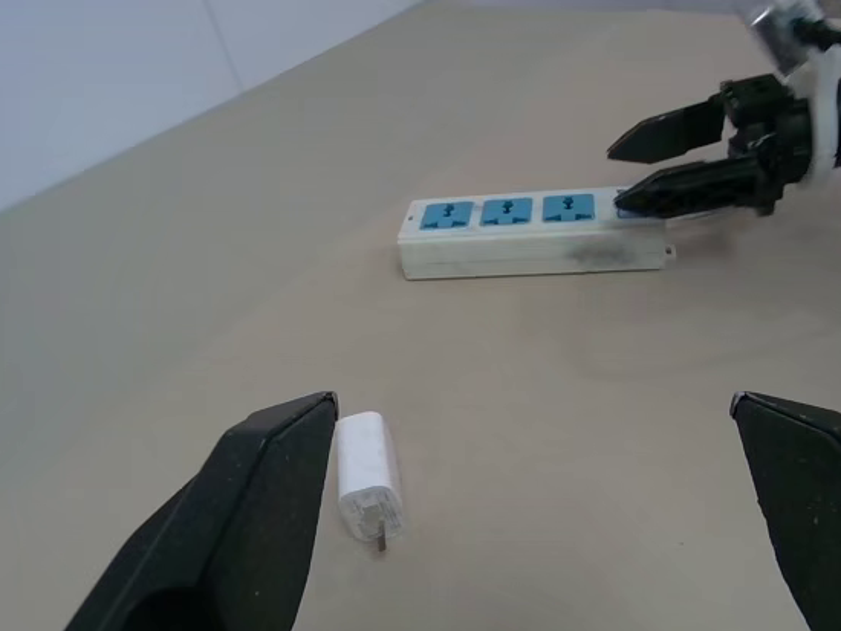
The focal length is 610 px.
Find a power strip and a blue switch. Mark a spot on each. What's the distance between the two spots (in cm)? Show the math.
Power strip: pixel (539, 232), depth ≈ 38.8 cm
Blue switch: pixel (500, 213), depth ≈ 40.5 cm
Offset in the image plane ≈ 2.9 cm
Depth offset = 40.5 - 38.8 = 1.7 cm
Total distance = sqrt(offset in the image plane^2 + depth offset^2) = sqrt(2.9^2 + 1.7^2) = 3.4 cm
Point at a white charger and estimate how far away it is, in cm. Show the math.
Pixel: (372, 508)
Opposite edges: (358, 414), (376, 541)
Size in the image = sqrt((376 - 358)^2 + (541 - 414)^2) = 128 px
Physical size ≈ 5.9 cm
Depth = focal length * physical size / size in the image = 610 * 5.9 / 128 = 28.1 cm
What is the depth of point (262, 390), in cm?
36.1
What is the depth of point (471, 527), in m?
0.275
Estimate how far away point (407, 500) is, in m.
0.291
